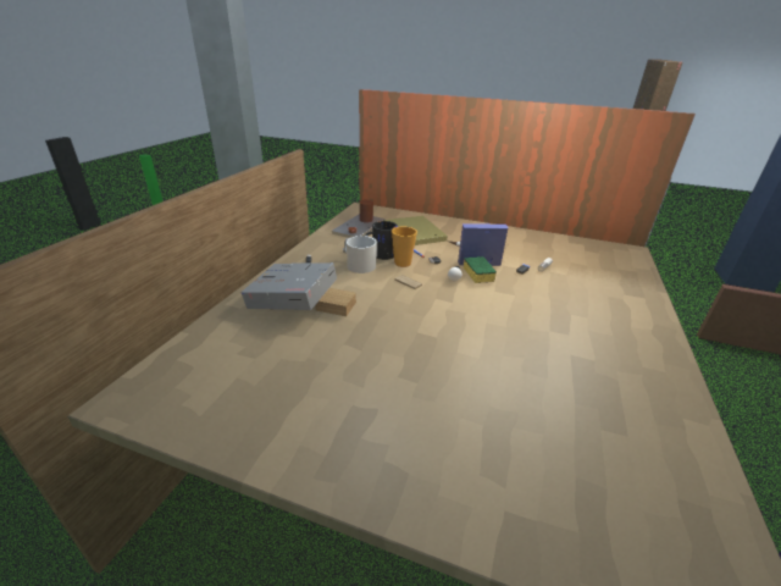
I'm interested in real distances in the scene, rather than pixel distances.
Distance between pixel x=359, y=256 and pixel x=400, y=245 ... 0.126 metres
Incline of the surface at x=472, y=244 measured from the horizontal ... 90 degrees
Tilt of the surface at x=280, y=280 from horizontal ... 11 degrees
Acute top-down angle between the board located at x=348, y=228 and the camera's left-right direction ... 64 degrees
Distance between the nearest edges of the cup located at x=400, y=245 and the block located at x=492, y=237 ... 0.136 metres
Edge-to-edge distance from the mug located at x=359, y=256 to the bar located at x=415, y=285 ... 0.083 metres
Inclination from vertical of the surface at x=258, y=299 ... 0 degrees
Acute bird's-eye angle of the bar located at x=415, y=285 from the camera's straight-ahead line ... 49 degrees
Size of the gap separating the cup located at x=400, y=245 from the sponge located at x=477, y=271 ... 0.154 metres
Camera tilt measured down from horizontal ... 31 degrees
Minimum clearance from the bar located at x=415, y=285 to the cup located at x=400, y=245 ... 0.056 metres
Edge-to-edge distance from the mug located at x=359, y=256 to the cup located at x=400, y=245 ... 0.050 metres
